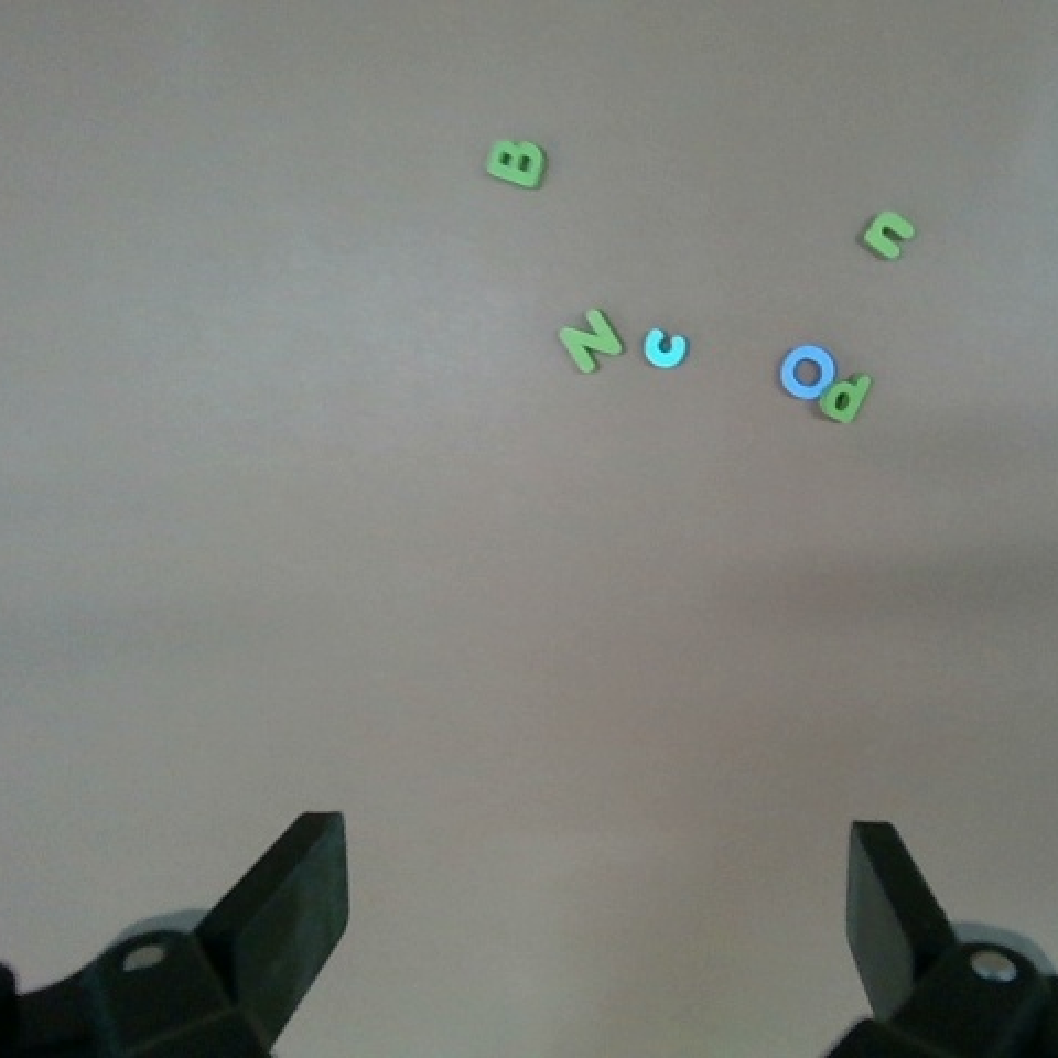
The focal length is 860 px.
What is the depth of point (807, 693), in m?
0.587
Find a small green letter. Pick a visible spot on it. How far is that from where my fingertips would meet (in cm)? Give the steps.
Where the fingertips would meet: at (599, 861), depth ≈ 16.4 cm
Small green letter: at (516, 159), depth ≈ 52.1 cm
Ahead = object depth − fingertip depth = 52.1 − 16.4 = 35.7 cm
Right of the fingertips ≈ -7.3 cm
Down from the fingertips ≈ -29.4 cm
Straight-line distance = √(ahead² + right² + down²) = √(35.7² + (-7.3)² + (-29.4)²) = 46.8 cm
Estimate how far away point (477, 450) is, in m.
0.560
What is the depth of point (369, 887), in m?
0.622
